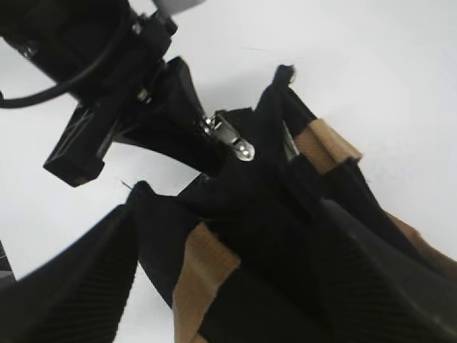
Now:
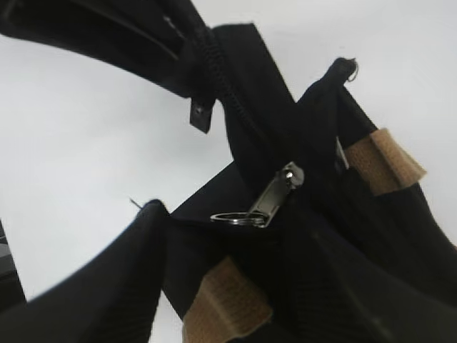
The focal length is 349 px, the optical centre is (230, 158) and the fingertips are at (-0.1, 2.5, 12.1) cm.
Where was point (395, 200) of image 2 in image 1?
[333, 174]
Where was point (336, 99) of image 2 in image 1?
[280, 97]
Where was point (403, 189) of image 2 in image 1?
[338, 165]
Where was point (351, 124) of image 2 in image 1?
[296, 117]
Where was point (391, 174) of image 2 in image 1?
[328, 154]
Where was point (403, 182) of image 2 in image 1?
[336, 159]
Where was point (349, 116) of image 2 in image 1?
[294, 110]
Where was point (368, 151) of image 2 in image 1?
[309, 138]
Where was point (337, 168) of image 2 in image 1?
[287, 154]
